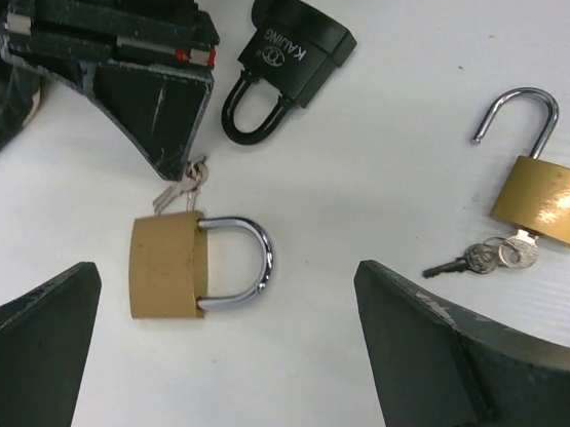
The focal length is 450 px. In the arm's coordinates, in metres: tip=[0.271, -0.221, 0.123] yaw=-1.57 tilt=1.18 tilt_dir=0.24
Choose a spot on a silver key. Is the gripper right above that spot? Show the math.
Silver key: at (519, 248)
Spot straight below the gripper: (331, 288)
Gap right in the picture ≈ 0.090 m
Gap up in the picture ≈ 0.013 m
Picture right, in the arm's axes = (cos(yaw), sin(yaw)) = (cos(-1.57), sin(-1.57)) = (0.001, -1.000)
Picture up, in the arm's axes = (-sin(yaw), cos(yaw)) = (1.000, 0.001)
Move = gap right × picture right + gap up × picture up = 0.090 × (0.001, -1.000) + 0.013 × (1.000, 0.001) = (0.013, -0.090) m
Target = tip + move = (0.271, -0.221) + (0.013, -0.090) = (0.284, -0.311) m
Length of the move = √(0.013² + (-0.090)²) = 0.091 m
Lined up (within 0.02 m)? 0.091 ≥ 0.02, so no
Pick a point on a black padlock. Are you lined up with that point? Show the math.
Black padlock: at (301, 44)
Spot straight below the gripper: (331, 288)
Gap right in the picture ≈ 0.001 m
Gap up in the picture ≈ 0.133 m
Picture right, in the arm's axes = (cos(yaw), sin(yaw)) = (cos(-1.57), sin(-1.57)) = (0.001, -1.000)
Picture up, in the arm's axes = (-sin(yaw), cos(yaw)) = (1.000, 0.001)
Move = gap right × picture right + gap up × picture up = 0.001 × (0.001, -1.000) + 0.133 × (1.000, 0.001) = (0.133, -0.001) m
Target = tip + move = (0.271, -0.221) + (0.133, -0.001) = (0.404, -0.222) m
Length of the move = √(0.133² + (-0.001)²) = 0.133 m
Lined up (within 0.02 m)? 0.133 ≥ 0.02, so no
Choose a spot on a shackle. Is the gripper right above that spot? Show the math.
Shackle: at (533, 92)
Spot straight below the gripper: (331, 288)
Gap right in the picture ≈ 0.106 m
Gap up in the picture ≈ 0.088 m
Picture right, in the arm's axes = (cos(yaw), sin(yaw)) = (cos(-1.57), sin(-1.57)) = (0.001, -1.000)
Picture up, in the arm's axes = (-sin(yaw), cos(yaw)) = (1.000, 0.001)
Move = gap right × picture right + gap up × picture up = 0.106 × (0.001, -1.000) + 0.088 × (1.000, 0.001) = (0.088, -0.106) m
Target = tip + move = (0.271, -0.221) + (0.088, -0.106) = (0.359, -0.327) m
Length of the move = √(0.088² + (-0.106)²) = 0.138 m
Lined up (within 0.02 m)? 0.138 ≥ 0.02, so no
